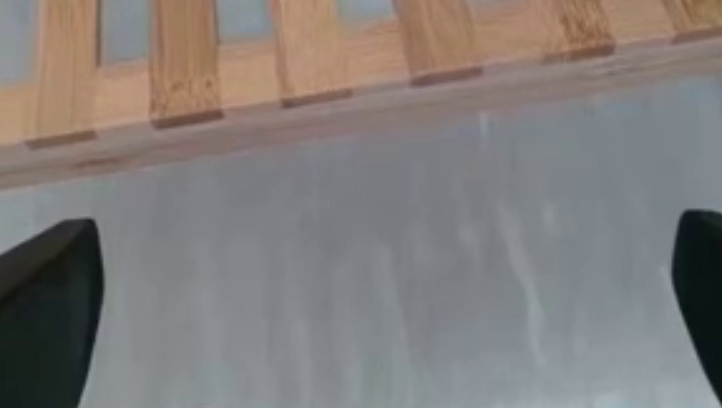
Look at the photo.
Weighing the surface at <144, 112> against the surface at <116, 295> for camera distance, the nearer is the surface at <144, 112>.
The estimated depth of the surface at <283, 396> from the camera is 30.7 cm.
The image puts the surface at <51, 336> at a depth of 8.8 cm.
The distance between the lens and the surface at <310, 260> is 33.1 cm.
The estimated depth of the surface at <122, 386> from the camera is 31.3 cm.
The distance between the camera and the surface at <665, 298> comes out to 31.3 cm.
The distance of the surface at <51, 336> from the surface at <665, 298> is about 26.8 cm.
